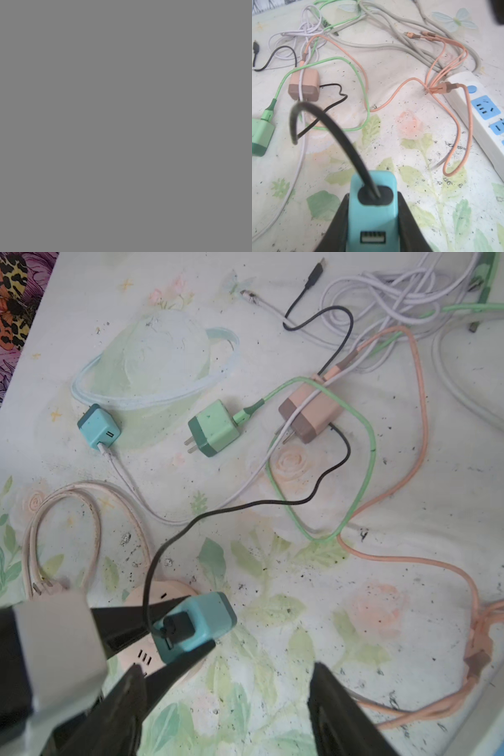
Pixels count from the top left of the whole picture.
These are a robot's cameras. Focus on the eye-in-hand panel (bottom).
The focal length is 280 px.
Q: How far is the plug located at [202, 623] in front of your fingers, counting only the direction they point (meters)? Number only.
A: 0.062
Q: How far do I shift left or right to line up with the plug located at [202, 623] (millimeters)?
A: left: 13
